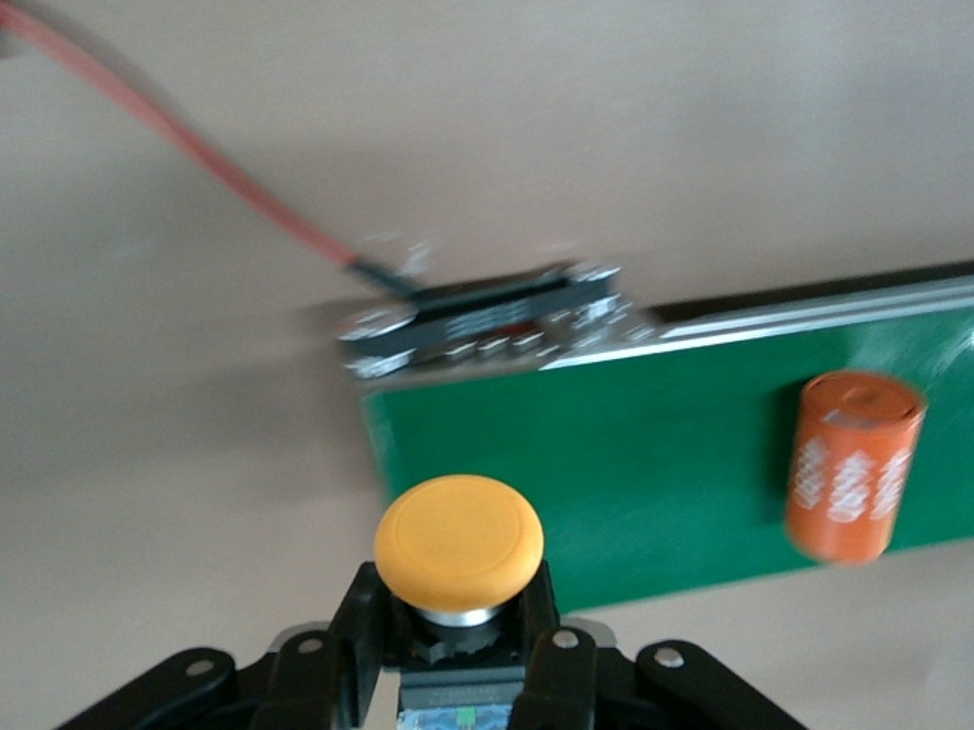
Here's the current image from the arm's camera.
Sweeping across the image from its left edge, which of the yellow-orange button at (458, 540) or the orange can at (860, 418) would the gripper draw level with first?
the yellow-orange button
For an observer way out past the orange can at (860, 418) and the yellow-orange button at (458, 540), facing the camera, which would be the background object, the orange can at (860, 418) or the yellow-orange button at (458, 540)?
the yellow-orange button
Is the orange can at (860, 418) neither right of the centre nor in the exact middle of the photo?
no
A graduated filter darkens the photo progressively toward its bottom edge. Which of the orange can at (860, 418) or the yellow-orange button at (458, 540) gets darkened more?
the yellow-orange button
